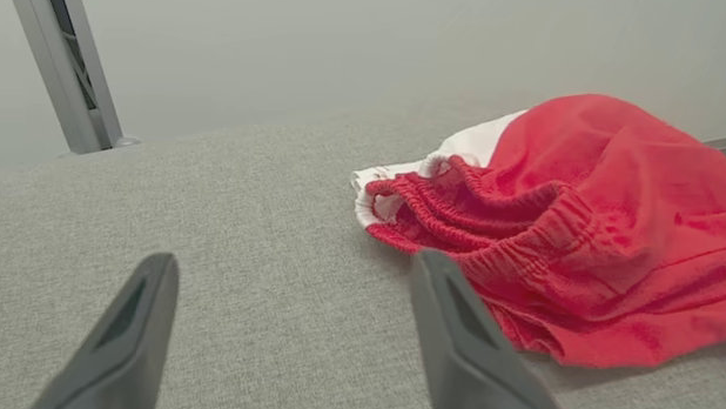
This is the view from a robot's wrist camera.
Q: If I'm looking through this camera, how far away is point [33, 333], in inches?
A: 9.3
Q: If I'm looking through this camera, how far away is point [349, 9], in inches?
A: 27.9
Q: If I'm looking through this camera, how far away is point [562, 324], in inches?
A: 9.0
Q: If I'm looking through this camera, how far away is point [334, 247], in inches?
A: 11.3
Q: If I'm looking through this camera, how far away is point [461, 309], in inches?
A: 3.7
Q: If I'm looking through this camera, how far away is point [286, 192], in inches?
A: 13.2
